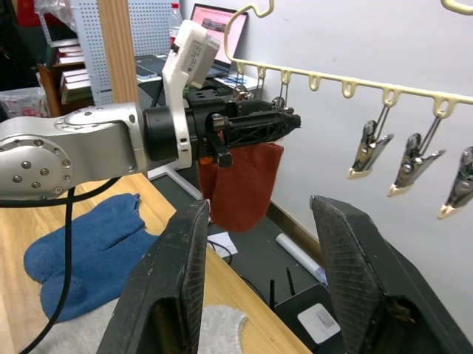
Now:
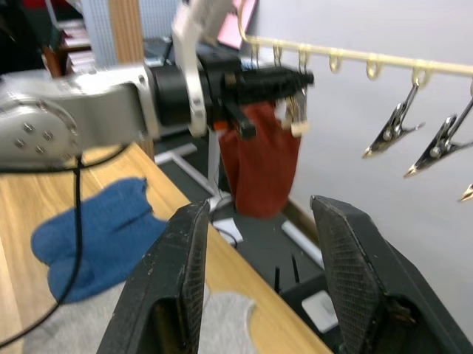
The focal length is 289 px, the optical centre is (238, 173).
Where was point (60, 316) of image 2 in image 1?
[52, 335]
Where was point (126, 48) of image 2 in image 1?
[118, 68]
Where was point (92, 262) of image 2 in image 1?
[85, 279]
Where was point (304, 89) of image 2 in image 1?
moved
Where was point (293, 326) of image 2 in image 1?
[284, 338]
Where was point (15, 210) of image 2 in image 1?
[8, 229]
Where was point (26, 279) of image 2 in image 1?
[19, 298]
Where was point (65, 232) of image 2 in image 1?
[58, 250]
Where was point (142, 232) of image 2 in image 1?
[135, 248]
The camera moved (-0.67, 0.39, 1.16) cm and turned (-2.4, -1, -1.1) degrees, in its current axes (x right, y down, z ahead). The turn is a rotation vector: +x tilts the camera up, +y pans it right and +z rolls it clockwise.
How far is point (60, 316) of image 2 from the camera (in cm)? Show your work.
Match in image 1: (52, 335)
Lens distortion: small
With the camera's turn undone = (52, 335) rotated by (2.4, 1, 1.1) degrees = (60, 314)
Disparity in y = 314 - 316 = -2 px, too small to triangulate
Depth: about 29.5 cm
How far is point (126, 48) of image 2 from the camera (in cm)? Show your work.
Match in image 1: (118, 68)
Lens distortion: small
With the camera's turn undone = (118, 68) rotated by (2.4, 1, 1.1) degrees = (124, 53)
Disparity in y = 53 - 48 = 5 px, too small to triangulate
Depth: about 51.4 cm
